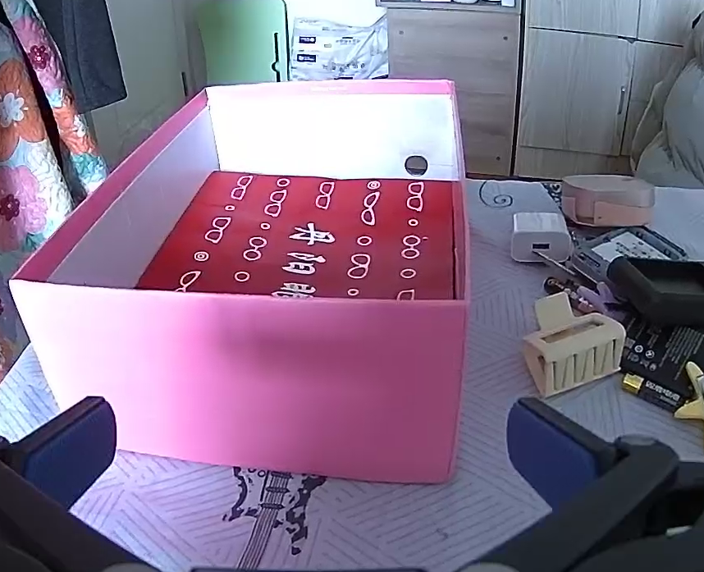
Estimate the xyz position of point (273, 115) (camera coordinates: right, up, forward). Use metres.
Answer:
(-0.061, 0.135, 0.468)

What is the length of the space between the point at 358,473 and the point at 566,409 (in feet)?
0.386

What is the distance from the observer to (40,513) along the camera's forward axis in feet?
0.225

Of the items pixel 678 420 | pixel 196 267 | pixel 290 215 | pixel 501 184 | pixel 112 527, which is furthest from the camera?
pixel 501 184

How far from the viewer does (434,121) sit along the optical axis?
0.460 meters

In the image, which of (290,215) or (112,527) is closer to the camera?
(112,527)

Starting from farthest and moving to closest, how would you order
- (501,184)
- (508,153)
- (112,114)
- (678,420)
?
(508,153) > (112,114) > (501,184) > (678,420)

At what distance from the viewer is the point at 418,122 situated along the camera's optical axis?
46.2cm

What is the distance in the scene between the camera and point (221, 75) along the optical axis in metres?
2.410

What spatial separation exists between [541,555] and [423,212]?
1.228ft

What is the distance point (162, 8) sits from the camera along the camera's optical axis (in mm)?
2071

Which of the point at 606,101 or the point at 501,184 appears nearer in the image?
the point at 501,184

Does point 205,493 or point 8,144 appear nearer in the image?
point 205,493

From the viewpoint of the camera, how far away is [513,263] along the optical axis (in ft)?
1.388

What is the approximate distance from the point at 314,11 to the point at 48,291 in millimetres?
2224

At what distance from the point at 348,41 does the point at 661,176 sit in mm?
1363

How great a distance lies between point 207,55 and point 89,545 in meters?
2.580

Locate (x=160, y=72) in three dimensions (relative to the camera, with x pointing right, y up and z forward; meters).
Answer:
(-0.722, 0.812, 2.141)

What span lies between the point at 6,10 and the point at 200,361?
3.185 feet

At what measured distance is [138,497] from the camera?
0.894 feet

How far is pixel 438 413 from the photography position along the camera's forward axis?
243 millimetres

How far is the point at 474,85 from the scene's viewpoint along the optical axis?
1961mm

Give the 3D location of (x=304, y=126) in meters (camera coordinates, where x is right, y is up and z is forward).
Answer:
(-0.037, 0.126, 0.472)
